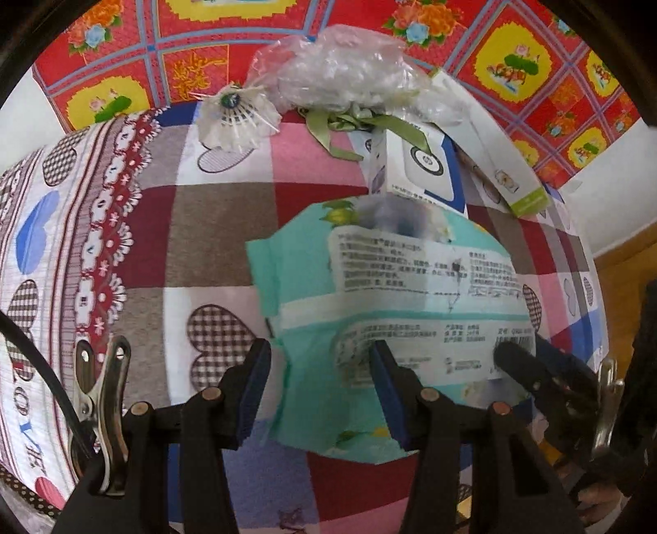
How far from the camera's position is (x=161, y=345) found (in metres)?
0.123

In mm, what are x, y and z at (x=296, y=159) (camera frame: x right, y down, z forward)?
(-17, -96, 183)

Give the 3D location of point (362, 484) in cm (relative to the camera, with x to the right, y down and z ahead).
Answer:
(2.8, 12.9, 11.9)

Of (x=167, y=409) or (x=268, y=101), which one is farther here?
(x=268, y=101)

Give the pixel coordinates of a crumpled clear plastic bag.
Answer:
(341, 70)

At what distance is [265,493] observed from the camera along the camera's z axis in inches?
4.21

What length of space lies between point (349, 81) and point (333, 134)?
64mm

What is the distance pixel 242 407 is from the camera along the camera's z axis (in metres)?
0.074

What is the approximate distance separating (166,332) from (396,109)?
0.829 ft

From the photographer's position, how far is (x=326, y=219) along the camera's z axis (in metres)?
0.105

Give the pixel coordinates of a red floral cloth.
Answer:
[164, 49]

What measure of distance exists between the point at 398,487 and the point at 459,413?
0.351 feet

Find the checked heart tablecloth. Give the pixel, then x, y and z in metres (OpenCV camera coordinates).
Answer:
(222, 238), at (-0.061, -0.027, 0.151)

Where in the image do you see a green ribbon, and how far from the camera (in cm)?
(349,123), 20.1 cm

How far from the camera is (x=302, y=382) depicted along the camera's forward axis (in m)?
0.093

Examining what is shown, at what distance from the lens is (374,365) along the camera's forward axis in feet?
0.343

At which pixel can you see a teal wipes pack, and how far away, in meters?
(370, 296), 0.108 meters

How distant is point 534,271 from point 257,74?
346 millimetres

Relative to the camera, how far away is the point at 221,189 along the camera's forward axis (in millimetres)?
161

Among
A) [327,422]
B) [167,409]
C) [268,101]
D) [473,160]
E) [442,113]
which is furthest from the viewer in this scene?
[473,160]

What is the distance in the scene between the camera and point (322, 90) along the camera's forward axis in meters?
0.157

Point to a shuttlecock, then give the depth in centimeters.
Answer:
[236,119], 17.1 centimeters

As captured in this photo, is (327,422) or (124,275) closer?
(327,422)
